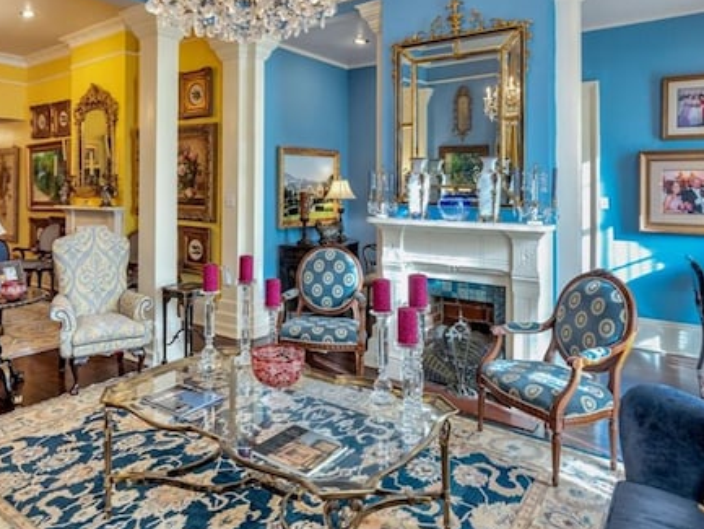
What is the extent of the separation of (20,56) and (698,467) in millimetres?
8656

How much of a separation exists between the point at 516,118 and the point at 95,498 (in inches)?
128

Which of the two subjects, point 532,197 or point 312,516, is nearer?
point 312,516

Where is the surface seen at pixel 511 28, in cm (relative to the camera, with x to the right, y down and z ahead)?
(107, -159, 334)

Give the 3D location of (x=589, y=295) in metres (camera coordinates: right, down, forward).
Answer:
(1.31, 0.16, 2.83)

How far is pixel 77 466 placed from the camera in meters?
2.62

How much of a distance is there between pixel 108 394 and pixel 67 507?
525mm

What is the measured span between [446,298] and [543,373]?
4.24 feet

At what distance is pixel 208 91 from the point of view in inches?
210

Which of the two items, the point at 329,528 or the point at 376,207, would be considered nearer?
the point at 329,528

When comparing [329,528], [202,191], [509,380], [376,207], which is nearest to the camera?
[329,528]

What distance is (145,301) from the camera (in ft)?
13.1

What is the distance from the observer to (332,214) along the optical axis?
21.2 feet

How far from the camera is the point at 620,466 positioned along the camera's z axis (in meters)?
2.64

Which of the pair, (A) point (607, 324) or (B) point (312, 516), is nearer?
(B) point (312, 516)

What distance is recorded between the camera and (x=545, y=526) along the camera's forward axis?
2.18 m

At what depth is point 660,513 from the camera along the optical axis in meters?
1.53

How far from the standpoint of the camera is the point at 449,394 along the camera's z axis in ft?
12.2

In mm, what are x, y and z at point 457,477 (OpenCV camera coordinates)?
(509, 1021, 2527)

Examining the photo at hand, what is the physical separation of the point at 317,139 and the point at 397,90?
2.50 metres

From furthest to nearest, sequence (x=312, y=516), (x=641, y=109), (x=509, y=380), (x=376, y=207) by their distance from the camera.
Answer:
1. (x=641, y=109)
2. (x=376, y=207)
3. (x=509, y=380)
4. (x=312, y=516)

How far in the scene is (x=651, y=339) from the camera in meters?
4.72

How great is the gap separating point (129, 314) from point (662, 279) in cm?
463
